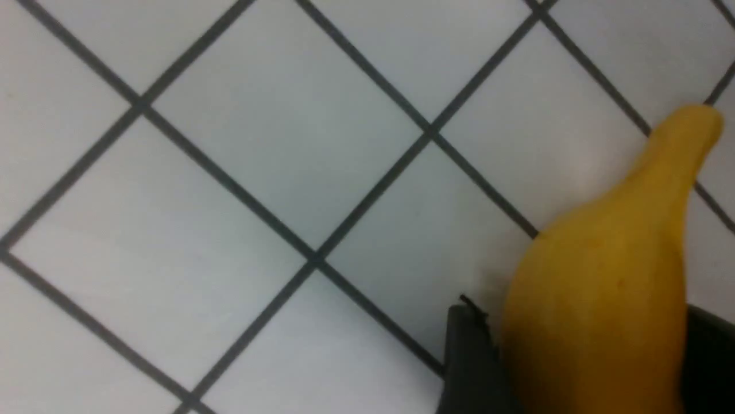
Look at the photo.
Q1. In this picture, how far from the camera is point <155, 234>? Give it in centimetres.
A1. 11.2

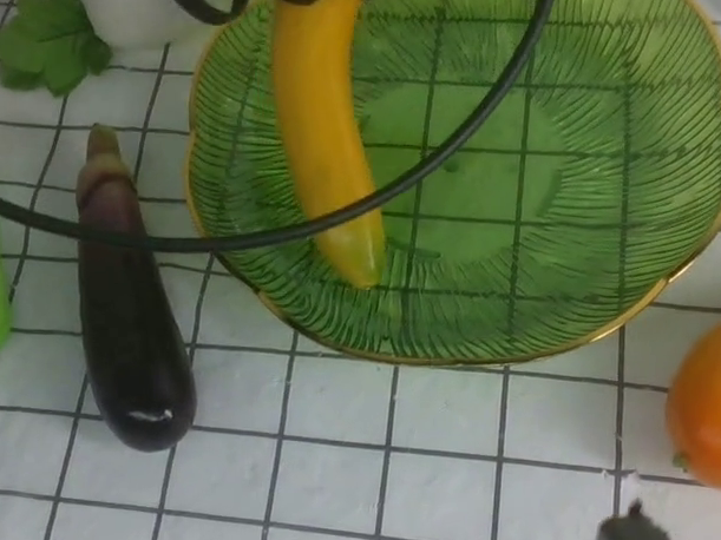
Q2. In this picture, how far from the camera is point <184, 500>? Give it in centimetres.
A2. 45.9

